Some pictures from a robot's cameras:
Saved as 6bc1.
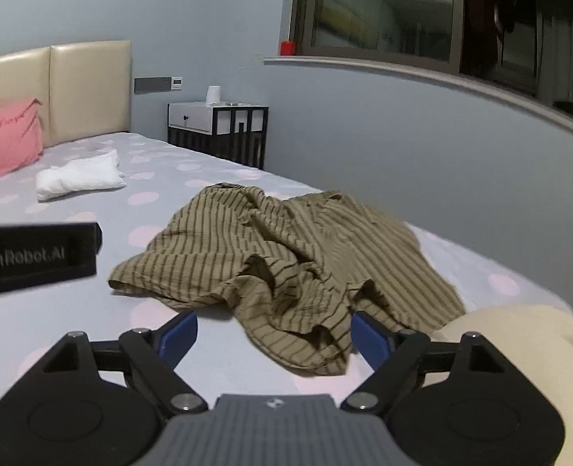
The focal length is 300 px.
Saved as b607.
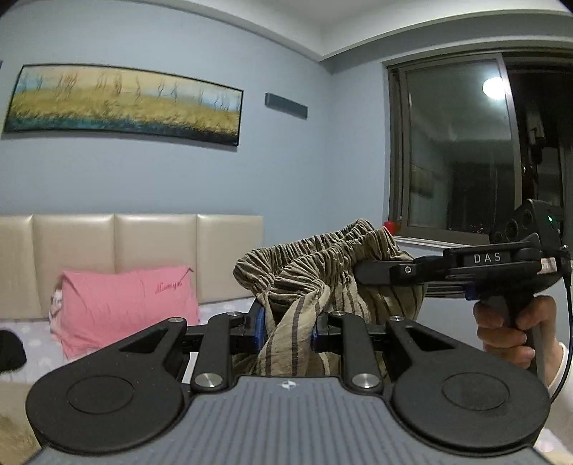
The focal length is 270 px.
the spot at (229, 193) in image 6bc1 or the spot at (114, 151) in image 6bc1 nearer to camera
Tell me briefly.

The spot at (229, 193) in image 6bc1, by the look of it.

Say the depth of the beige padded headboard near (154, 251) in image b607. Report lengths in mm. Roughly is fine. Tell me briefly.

Roughly 1228 mm.

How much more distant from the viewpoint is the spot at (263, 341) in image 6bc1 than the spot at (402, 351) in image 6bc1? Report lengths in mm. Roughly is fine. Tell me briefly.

Around 193 mm deeper.

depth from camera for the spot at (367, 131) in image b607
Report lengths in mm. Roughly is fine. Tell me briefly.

I'd estimate 1734 mm.

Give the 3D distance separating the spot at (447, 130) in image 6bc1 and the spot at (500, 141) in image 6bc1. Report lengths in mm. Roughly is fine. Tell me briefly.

About 231 mm, straight-line.

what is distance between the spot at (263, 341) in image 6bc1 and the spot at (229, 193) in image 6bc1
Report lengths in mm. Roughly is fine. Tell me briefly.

roughly 318 mm

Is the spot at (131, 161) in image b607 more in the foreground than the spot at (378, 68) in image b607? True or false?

True

